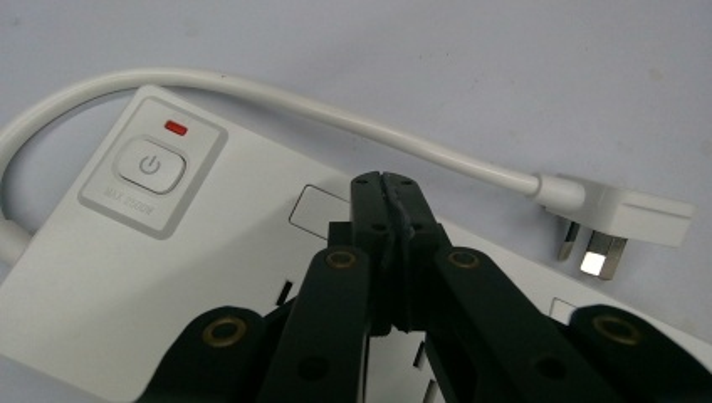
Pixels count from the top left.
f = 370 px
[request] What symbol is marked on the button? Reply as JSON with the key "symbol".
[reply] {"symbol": "power symbol"}
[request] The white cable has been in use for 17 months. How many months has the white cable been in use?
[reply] The white cable has been in use for 17 months.
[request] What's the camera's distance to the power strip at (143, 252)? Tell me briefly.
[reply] Roughly 0.104 m.
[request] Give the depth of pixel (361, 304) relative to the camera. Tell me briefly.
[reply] Depth: 0.061 m.
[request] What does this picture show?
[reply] A black gripper is held over a white power strip whose cord and plug lie beside it on a pale surface.
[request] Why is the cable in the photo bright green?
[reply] The cable isn't green; it is white.
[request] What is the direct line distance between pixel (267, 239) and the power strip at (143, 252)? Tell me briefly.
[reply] Roughly 0.035 m.
